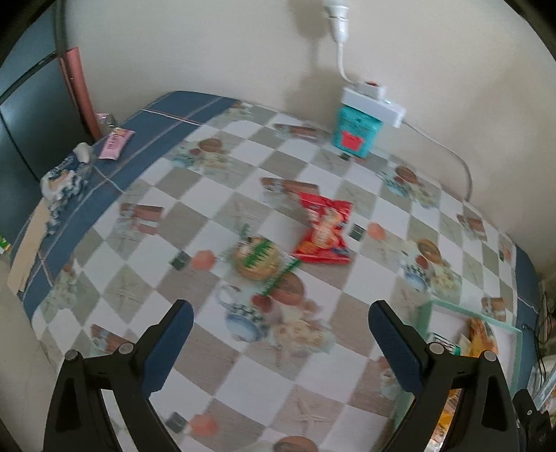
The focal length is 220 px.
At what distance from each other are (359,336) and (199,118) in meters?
0.519

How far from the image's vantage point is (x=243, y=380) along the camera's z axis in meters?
0.186

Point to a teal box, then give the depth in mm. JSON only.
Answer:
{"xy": [356, 132], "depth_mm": 354}

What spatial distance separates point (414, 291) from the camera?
253 millimetres

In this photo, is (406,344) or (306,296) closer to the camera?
(406,344)

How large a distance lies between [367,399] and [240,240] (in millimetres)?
253

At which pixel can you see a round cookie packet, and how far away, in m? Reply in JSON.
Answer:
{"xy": [259, 258], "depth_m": 0.246}

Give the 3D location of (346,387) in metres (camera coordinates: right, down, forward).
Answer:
(0.075, 0.175, 0.185)

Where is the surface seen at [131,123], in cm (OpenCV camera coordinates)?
(-39.0, -28.1, 44.7)

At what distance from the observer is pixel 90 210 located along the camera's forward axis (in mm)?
287

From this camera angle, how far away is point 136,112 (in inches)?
18.99

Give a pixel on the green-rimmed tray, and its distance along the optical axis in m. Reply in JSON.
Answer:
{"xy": [447, 323], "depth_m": 0.222}

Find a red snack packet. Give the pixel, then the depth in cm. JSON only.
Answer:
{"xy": [324, 231], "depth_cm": 25.0}

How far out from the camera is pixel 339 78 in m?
0.356

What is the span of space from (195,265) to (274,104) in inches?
16.35

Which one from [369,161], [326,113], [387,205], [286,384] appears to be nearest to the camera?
[286,384]

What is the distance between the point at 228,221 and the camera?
0.965ft

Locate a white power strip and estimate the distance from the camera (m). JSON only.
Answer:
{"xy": [374, 101], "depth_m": 0.306}

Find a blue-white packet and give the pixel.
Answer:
(61, 184)

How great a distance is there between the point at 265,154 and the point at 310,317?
27.7 cm

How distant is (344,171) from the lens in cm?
36.8

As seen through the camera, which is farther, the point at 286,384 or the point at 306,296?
the point at 306,296

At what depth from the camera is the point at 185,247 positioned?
0.268 m
